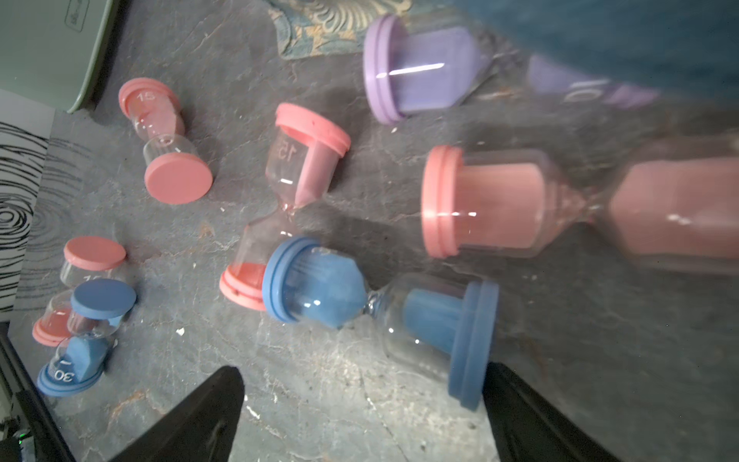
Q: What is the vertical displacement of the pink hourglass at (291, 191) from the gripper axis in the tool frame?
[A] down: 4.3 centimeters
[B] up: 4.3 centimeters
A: B
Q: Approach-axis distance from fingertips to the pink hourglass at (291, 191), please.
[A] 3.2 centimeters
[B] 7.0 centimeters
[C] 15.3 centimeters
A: B
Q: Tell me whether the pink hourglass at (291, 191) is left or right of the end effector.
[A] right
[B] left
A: B
